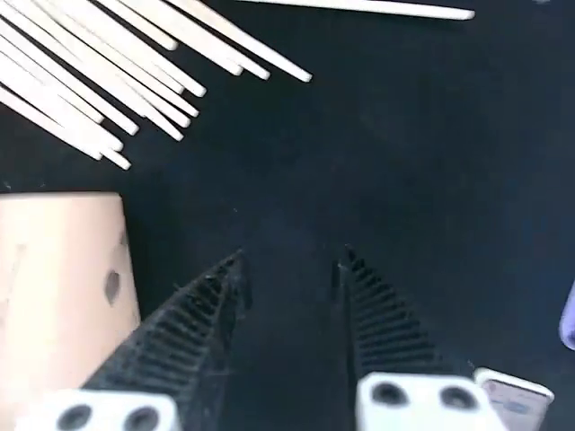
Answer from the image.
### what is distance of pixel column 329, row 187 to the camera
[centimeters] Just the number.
23.9

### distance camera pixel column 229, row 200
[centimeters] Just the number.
22.6

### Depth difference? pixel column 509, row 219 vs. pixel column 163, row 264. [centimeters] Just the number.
4.6

